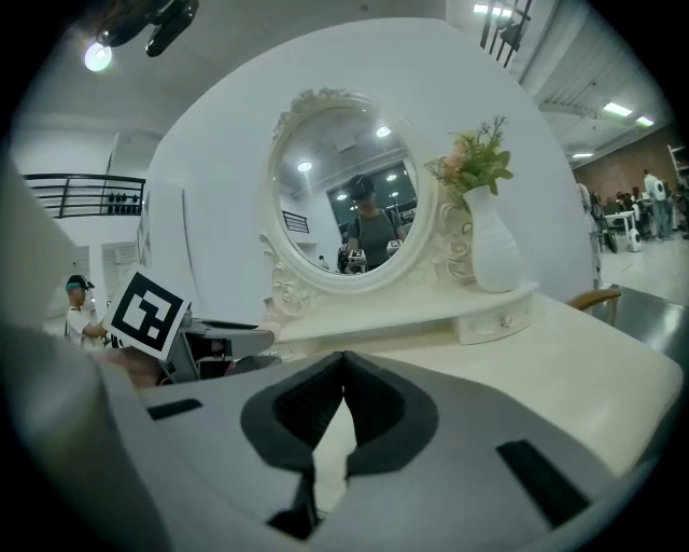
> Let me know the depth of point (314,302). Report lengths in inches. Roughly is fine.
20
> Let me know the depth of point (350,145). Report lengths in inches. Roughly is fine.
17
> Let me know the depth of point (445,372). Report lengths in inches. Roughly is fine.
9
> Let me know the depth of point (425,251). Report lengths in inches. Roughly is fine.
15
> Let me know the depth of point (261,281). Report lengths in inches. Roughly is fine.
24
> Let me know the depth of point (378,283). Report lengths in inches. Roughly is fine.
16
